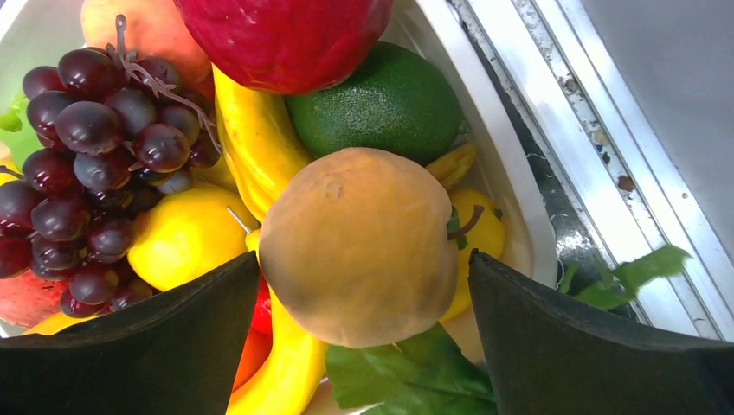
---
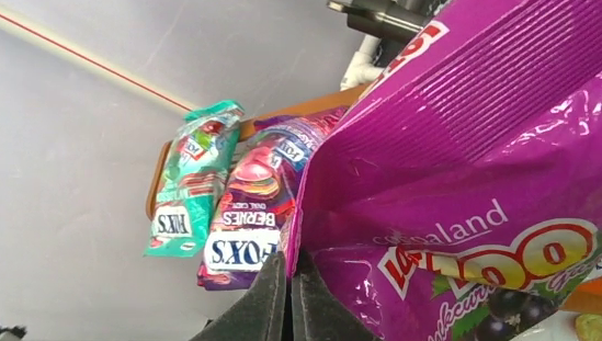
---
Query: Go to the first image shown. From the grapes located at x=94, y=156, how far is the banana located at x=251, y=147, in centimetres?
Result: ~6.2 cm
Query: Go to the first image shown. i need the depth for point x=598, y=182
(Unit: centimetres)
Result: The camera is 22.6 cm from point x=598, y=182.
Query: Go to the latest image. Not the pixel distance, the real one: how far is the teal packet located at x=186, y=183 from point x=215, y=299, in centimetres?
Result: The distance is about 50.0 cm.
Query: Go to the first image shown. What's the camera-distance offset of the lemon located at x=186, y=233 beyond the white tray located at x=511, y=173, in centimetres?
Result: The gap is 5.2 cm.
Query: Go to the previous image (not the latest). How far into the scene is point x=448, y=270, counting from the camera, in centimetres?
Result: Around 13.6 cm.
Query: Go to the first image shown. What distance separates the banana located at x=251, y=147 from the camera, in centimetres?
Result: Close to 17.6 cm.
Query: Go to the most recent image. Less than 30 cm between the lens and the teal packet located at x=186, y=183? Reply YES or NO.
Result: NO
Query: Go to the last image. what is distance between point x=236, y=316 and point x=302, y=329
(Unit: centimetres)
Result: They're about 1.4 cm apart.
